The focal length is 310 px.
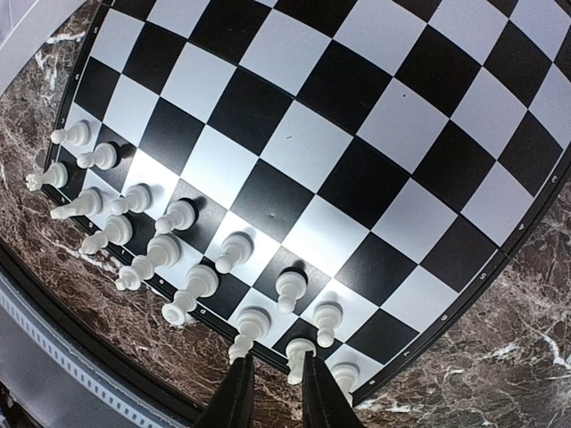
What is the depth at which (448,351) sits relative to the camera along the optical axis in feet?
0.556

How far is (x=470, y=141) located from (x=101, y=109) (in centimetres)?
19.7

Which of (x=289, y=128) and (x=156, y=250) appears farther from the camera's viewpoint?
(x=156, y=250)

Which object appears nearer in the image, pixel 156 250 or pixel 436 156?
pixel 436 156

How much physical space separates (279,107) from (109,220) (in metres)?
0.118

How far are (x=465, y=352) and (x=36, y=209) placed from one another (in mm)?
360

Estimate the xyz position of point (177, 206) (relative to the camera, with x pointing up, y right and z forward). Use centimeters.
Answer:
(0.4, -5.2, 15.3)

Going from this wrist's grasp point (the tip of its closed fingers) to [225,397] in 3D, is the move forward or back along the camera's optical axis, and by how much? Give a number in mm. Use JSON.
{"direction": "back", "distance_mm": 25}

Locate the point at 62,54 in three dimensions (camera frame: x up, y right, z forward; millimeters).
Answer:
(118, -159, 165)

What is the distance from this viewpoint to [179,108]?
0.143m

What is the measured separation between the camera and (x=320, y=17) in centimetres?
11.6

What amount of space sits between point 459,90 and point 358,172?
0.202 feet

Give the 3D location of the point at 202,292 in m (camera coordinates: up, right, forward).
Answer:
(-0.043, -0.040, 0.160)

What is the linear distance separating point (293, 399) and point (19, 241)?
0.988 ft

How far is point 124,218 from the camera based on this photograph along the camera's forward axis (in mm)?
168

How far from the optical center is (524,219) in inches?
4.77

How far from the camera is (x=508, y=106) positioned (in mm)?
108

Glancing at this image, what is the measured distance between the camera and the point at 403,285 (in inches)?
5.73

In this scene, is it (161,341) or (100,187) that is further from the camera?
(161,341)

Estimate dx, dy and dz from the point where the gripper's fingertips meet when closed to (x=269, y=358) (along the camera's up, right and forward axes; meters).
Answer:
(-0.038, -0.005, 0.084)

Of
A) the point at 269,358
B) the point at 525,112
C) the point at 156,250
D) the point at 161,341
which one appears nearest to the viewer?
the point at 525,112

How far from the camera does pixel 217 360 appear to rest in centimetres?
21.2

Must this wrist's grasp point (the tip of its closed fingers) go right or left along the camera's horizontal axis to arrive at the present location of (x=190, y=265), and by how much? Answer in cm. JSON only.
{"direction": "left", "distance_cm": 5.0}

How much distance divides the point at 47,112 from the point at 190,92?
143 millimetres

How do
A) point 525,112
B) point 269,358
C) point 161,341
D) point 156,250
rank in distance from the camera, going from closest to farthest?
point 525,112
point 156,250
point 269,358
point 161,341

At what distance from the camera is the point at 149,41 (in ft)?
0.443

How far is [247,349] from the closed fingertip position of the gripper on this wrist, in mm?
59
